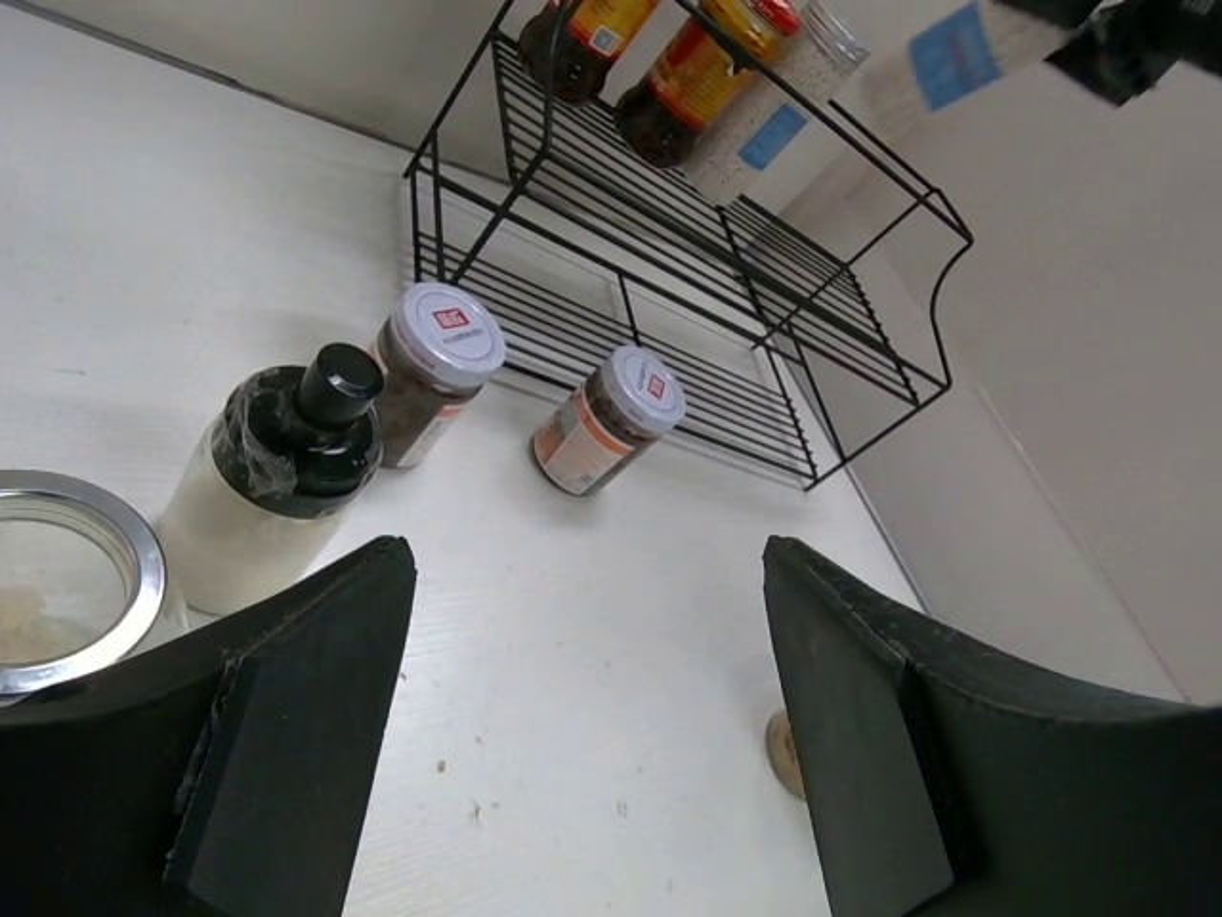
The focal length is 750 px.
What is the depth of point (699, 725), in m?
0.471
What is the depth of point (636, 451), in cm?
48.6
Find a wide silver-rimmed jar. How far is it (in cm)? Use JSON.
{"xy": [86, 593], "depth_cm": 21.2}
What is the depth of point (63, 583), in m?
0.210
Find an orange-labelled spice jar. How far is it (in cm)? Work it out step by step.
Pixel: (631, 402)
Edge pixels: (552, 481), (667, 367)
Apparent span = √((667 − 552)² + (481 − 367)²) = 162 px
Real span ≈ 10.7 cm
Depth = focal length × real span / apparent span = 750 × 10.7 / 162 = 49.5 cm
